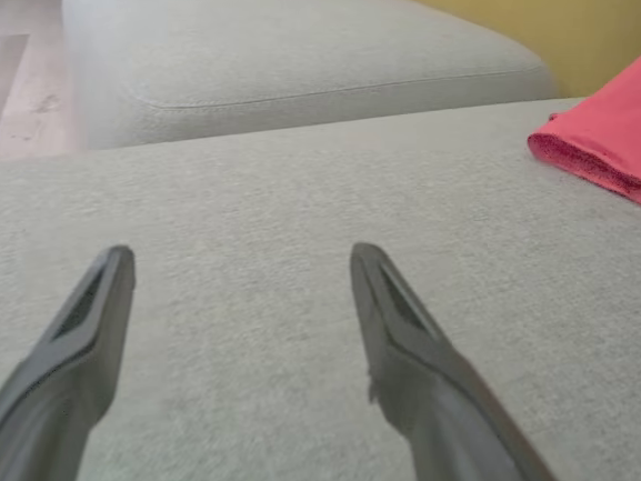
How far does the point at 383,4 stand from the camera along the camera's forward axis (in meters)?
0.781

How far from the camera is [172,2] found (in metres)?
0.740

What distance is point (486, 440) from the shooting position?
6.8 cm

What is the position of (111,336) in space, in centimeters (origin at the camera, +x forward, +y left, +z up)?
(8.2, 3.3, -1.5)

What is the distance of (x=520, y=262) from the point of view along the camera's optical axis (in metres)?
0.234

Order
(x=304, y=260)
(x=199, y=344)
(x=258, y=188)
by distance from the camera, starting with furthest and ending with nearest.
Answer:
(x=258, y=188) > (x=304, y=260) > (x=199, y=344)

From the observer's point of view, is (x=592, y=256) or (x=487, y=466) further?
(x=592, y=256)

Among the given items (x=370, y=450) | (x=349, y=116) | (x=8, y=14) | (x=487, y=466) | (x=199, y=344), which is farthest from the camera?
(x=8, y=14)

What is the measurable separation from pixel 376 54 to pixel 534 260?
0.431 metres

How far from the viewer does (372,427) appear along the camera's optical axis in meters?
0.163

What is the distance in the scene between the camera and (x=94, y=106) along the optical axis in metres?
0.626

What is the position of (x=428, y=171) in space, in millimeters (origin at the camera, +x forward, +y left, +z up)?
(300, -57, 37)

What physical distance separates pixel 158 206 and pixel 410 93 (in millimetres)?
410

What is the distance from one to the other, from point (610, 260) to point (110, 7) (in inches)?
30.87

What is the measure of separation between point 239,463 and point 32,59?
73.52 inches

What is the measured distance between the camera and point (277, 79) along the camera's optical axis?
0.547m

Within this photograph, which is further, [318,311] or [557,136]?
[557,136]

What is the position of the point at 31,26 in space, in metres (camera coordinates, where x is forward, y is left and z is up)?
(2.012, 1.167, 0.875)

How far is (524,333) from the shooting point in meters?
0.199

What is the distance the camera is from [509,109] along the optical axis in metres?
0.439

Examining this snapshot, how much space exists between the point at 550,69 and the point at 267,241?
614 millimetres

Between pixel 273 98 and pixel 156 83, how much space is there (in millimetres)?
121

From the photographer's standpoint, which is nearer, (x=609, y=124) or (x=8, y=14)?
(x=609, y=124)
